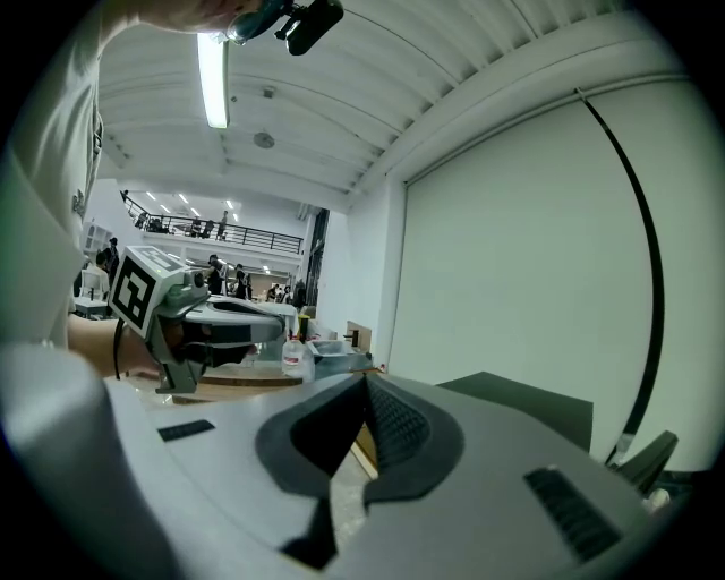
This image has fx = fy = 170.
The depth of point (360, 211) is 2.27 meters.
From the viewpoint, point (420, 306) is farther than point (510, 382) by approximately 0.95 meters.
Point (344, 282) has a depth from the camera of 2.44 meters.
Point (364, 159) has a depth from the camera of 1.82 meters.
